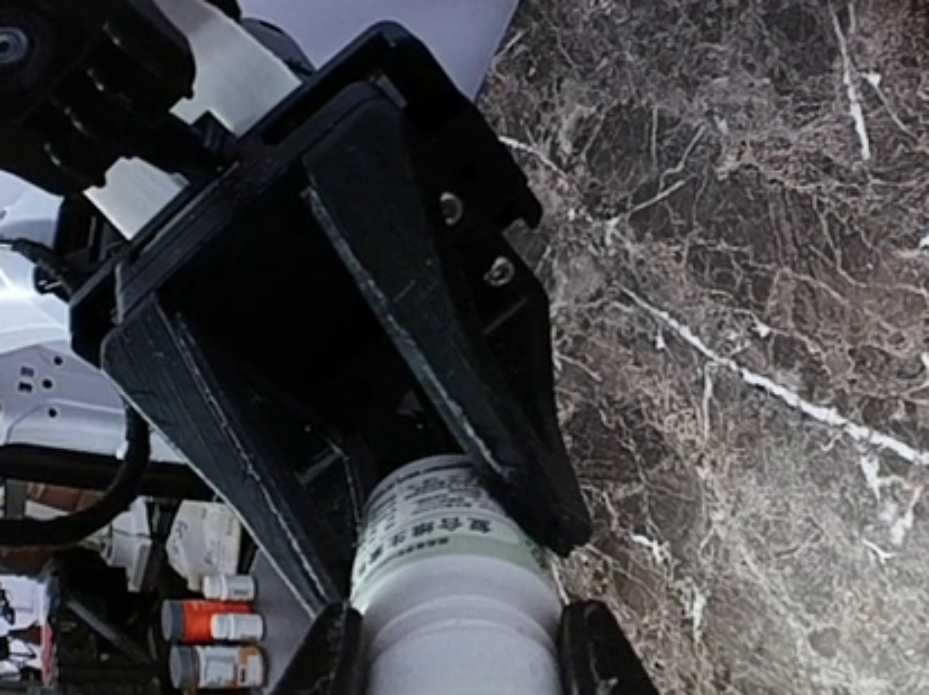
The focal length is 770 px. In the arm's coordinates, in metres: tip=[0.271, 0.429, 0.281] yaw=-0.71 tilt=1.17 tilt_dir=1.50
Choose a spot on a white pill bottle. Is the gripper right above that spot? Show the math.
White pill bottle: at (454, 590)
Spot straight below the gripper: (463, 635)
Offset right in the image ≈ 0.006 m
Offset up in the image ≈ 0.007 m
Image right, in the arm's axes = (cos(yaw), sin(yaw)) = (cos(-0.71), sin(-0.71)) = (0.758, -0.652)
Image up, in the arm's axes = (-sin(yaw), cos(yaw)) = (0.652, 0.758)
Move = offset right × image right + offset up × image up = 0.006 × (0.758, -0.652) + 0.007 × (0.652, 0.758) = (0.009, 0.001) m
Goal = tip + move = (0.271, 0.429) + (0.009, 0.001) = (0.280, 0.430) m
Distance to move = √(0.009² + 0.001²) = 0.009 m
Lined up (within 0.02 m)? 0.009 < 0.02, so yes
